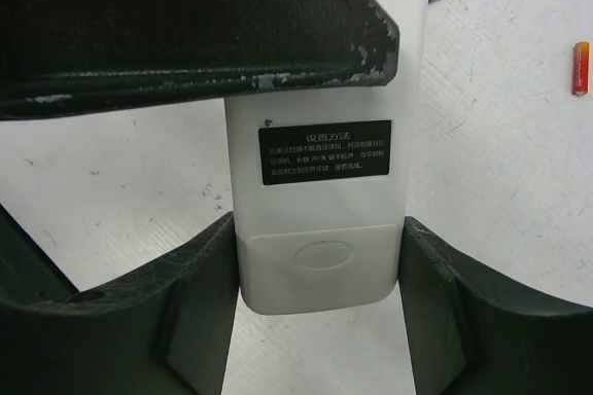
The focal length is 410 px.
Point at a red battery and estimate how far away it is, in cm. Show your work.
Pixel: (582, 48)
Edges: (580, 95), (582, 42)
Size in the image = √((582 − 580)² + (95 − 42)²) = 53 px
Real size ≈ 4.4 cm
Distance = focal length × real size / size in the image = 410 × 4.4 / 53 = 34.0 cm
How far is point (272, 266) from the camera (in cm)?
12.4
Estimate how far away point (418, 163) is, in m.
0.314
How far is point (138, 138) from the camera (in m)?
0.315
